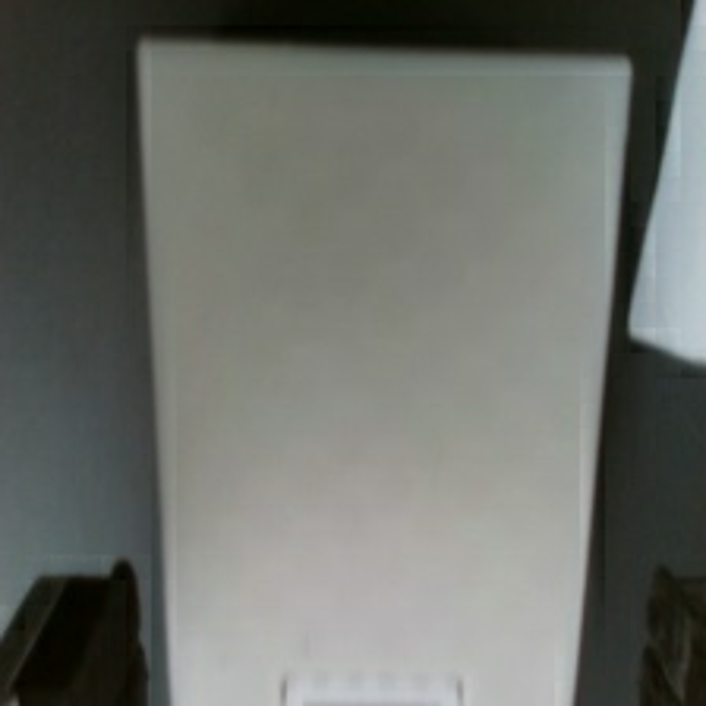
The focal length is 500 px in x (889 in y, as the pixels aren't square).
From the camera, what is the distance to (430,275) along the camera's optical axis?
0.227ft

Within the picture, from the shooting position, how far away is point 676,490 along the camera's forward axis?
105mm

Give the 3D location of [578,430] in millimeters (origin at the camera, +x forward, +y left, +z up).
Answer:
(73, -32, -7)

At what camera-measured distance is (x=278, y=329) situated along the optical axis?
2.75 inches

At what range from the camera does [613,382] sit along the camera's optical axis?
101 mm

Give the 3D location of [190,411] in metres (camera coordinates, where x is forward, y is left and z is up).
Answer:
(0.072, 0.024, -0.005)

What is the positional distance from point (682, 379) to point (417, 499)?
0.06 meters

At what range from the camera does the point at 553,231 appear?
0.225ft

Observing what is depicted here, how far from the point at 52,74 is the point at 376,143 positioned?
64 mm

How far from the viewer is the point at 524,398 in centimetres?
7.2

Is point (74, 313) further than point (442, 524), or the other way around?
point (74, 313)

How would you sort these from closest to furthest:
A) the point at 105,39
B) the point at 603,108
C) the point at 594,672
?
the point at 603,108, the point at 105,39, the point at 594,672

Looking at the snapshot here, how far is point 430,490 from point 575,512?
0.02 metres

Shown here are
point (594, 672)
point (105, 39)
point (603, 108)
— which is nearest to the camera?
point (603, 108)

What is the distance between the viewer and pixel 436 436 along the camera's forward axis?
0.238ft

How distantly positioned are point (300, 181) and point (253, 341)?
0.01 m

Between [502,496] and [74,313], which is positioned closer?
[502,496]

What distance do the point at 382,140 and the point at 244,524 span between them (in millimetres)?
37

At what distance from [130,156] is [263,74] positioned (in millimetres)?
41

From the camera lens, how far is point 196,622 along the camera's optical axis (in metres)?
0.08

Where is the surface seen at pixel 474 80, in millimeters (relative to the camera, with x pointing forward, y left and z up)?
(65, -15, 20)

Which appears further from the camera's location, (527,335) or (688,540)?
(688,540)

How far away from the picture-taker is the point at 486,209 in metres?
0.07
